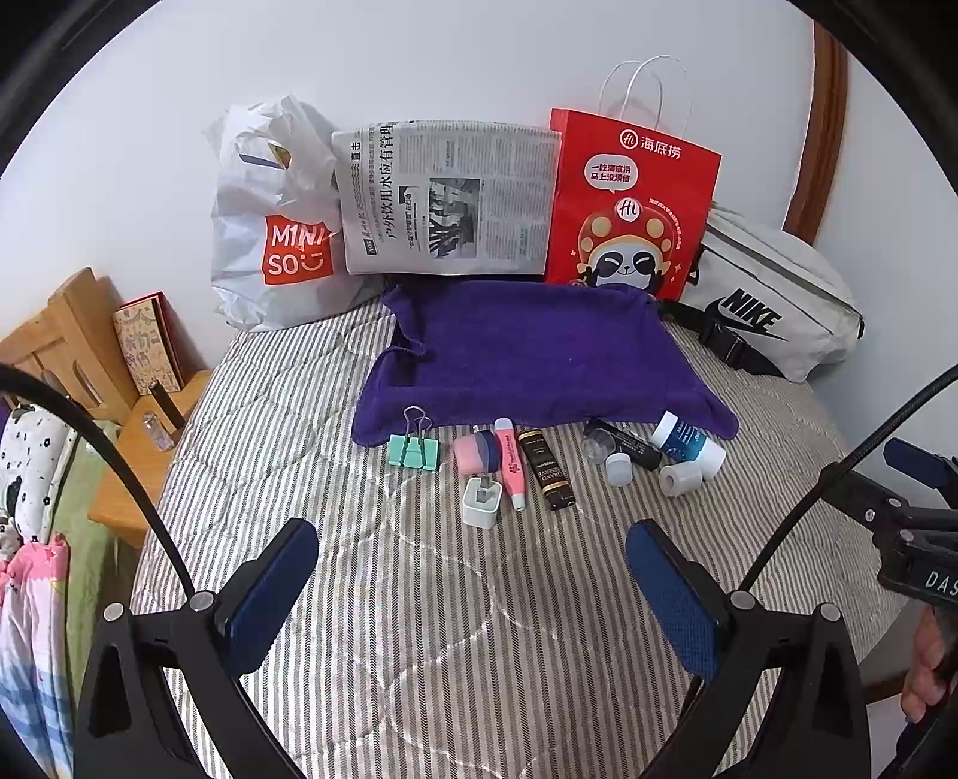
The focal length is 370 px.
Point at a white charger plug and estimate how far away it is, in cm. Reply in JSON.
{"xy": [482, 502], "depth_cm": 25.9}
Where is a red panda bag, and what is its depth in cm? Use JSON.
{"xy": [629, 204], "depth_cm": 38.7}
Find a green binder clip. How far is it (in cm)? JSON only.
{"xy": [414, 450], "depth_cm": 30.2}
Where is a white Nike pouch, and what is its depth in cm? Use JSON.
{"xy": [773, 306], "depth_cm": 38.0}
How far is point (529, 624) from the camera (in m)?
0.221
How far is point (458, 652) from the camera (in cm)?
20.8
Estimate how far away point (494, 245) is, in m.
0.424
